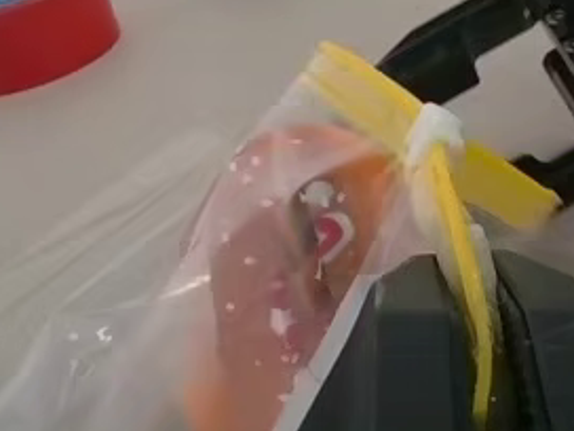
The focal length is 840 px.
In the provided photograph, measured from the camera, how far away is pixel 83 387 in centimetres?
25.4

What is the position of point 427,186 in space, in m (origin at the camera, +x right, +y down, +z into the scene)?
(0.017, -0.003, 0.100)

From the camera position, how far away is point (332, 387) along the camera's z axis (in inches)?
2.90

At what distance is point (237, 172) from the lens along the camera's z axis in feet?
0.532

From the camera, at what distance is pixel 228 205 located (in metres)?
0.162

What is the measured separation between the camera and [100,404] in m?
0.245

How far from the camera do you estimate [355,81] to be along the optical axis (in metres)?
0.141

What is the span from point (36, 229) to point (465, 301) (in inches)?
11.51

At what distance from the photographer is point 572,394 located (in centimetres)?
6.7

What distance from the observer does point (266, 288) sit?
0.522 feet

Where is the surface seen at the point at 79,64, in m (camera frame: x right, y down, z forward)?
(-0.122, -0.090, 0.508)

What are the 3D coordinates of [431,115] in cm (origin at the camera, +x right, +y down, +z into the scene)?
(2.2, -1.5, 12.6)

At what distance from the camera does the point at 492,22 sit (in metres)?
0.232
